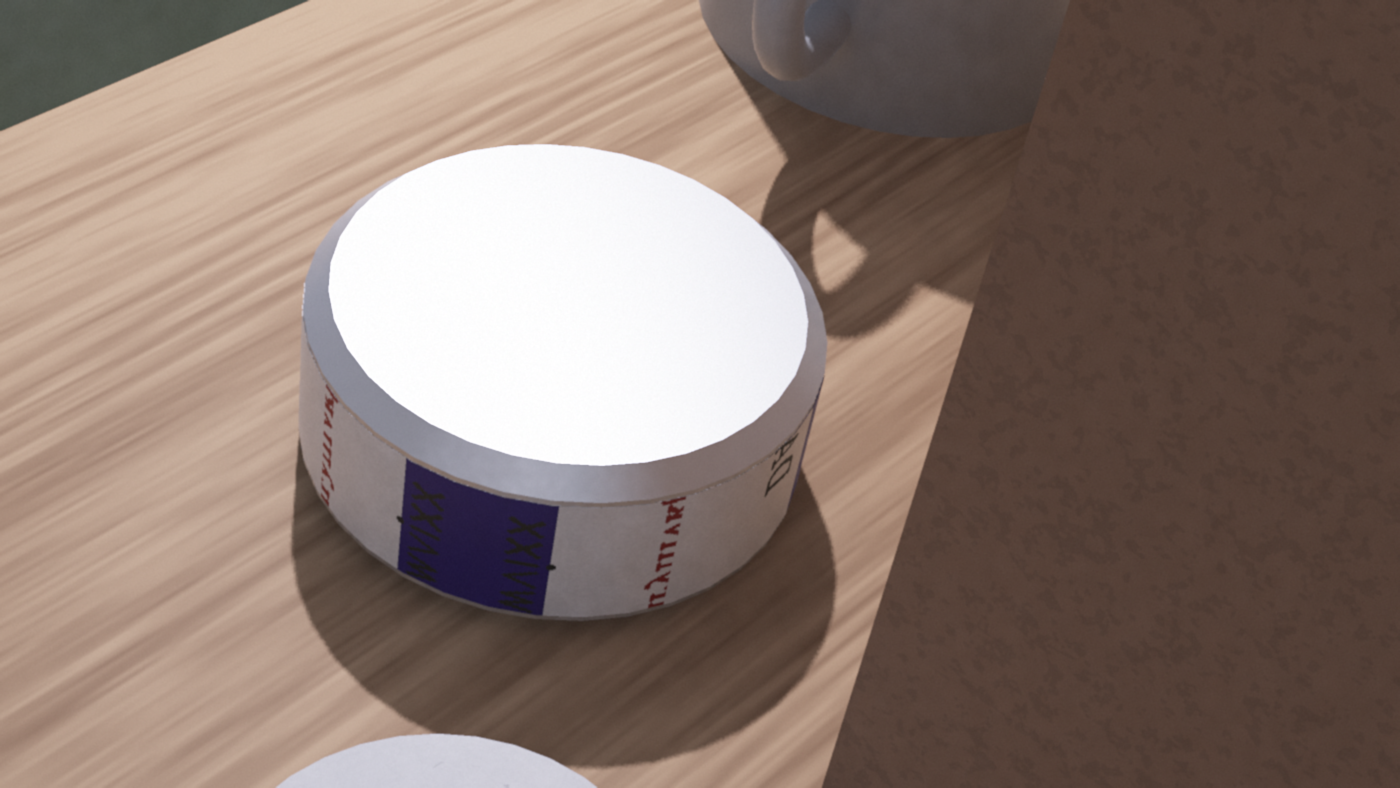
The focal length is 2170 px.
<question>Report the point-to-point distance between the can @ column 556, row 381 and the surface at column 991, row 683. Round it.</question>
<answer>About 10 cm</answer>
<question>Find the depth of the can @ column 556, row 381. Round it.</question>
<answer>About 33 cm</answer>
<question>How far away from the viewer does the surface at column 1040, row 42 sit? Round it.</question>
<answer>About 45 cm</answer>
